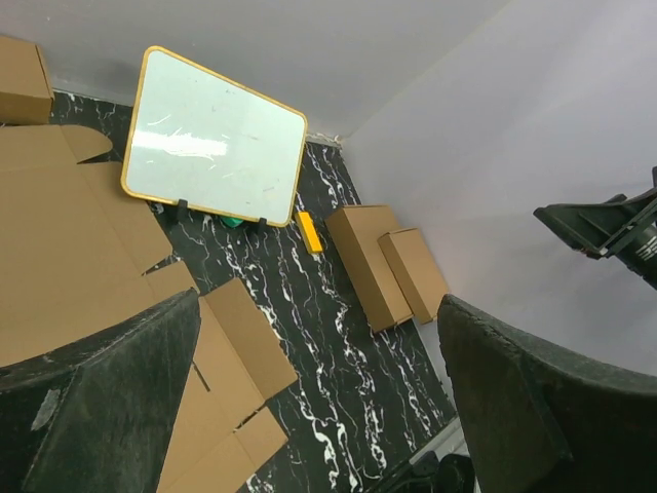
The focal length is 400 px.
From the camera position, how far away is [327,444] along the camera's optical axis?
0.621 metres

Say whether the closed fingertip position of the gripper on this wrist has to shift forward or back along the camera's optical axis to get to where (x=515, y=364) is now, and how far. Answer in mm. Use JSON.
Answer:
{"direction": "back", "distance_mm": 62}

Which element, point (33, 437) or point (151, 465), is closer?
point (33, 437)

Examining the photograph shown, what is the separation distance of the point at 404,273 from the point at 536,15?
1.867 feet

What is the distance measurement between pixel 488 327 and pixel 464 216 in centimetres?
83.7

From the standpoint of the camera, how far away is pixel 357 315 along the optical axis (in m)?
0.808

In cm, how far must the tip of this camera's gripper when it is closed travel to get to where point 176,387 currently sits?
5.5

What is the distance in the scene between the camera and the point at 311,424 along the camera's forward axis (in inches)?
24.36

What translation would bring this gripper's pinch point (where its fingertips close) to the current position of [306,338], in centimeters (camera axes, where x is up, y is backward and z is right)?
(-13.4, -54.1, -2.3)

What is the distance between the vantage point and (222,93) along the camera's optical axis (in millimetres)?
626

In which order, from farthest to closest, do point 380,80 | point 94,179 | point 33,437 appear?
point 380,80
point 94,179
point 33,437

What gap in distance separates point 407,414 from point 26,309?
25.51 inches

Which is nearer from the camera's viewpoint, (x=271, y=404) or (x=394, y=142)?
(x=271, y=404)

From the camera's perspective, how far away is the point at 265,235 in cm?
73.4

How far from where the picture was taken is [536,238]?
796mm

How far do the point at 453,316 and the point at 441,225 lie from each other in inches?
32.91

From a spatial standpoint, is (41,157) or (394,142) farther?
(394,142)

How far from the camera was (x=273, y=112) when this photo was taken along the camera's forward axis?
69.8 cm

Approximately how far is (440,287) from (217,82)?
610mm

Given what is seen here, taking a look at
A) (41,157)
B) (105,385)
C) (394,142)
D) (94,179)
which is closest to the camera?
(105,385)

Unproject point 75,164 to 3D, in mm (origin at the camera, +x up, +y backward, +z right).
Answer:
(116, -547, -337)

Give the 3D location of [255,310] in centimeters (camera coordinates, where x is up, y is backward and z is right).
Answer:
(-9.4, -61.9, -10.1)

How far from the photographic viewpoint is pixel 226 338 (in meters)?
0.584

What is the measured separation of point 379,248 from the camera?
85.5cm

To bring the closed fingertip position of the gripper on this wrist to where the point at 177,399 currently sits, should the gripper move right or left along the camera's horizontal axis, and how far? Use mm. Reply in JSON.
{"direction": "left", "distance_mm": 44}

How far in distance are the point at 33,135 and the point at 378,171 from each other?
2.417 ft

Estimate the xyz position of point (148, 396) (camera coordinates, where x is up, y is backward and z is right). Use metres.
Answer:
(-0.039, -0.105, -0.046)
